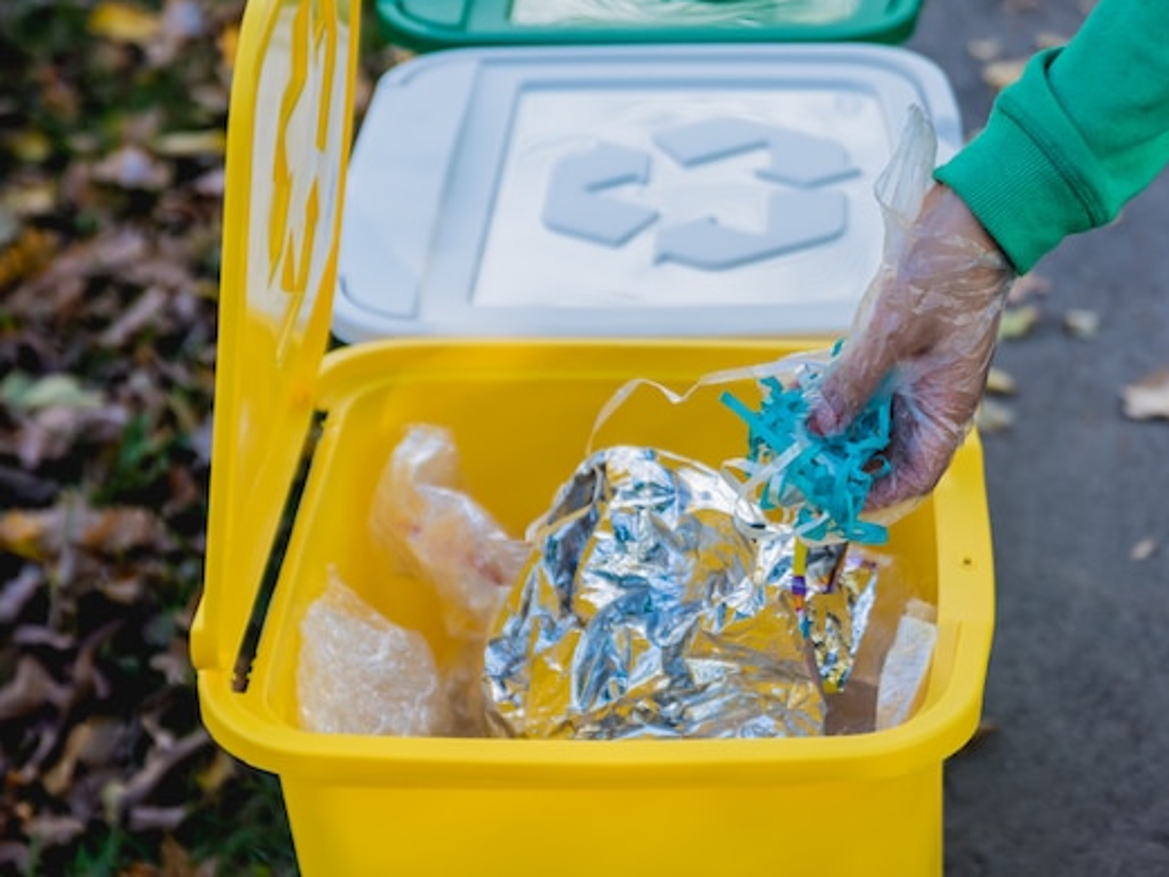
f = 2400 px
**Question:** The white bin lid near (x=624, y=187) or the clear plastic wrapper near (x=366, y=671): which one is farther away from the camera?
**Answer:** the white bin lid

**Question:** Find how much deeper the spot at (x=1039, y=689) is than the crumpled aluminum foil near (x=669, y=613) in this image.
**Answer:** 0.51 m

**Question:** How far is the transparent plastic glove near (x=921, y=324) from me, looking through this camera?
**Answer:** 1.14 m

